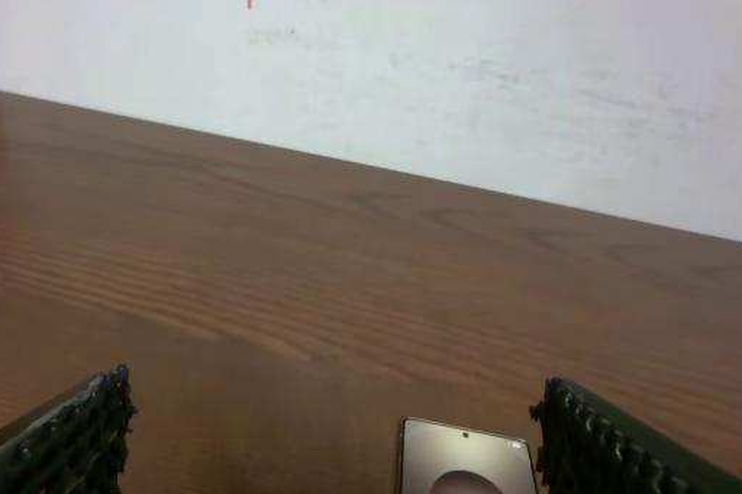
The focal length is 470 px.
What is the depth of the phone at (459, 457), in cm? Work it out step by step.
Actual span ≈ 7.7 cm
Endpoints: (400, 457), (529, 457)
Span in pixels = 529 - 400 = 129 px
Depth = focal length * actual span / span in pixels = 470 * 7.7 / 129 = 28.1 cm
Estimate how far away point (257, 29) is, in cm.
54.5
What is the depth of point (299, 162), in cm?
58.5
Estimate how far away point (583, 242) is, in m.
0.538
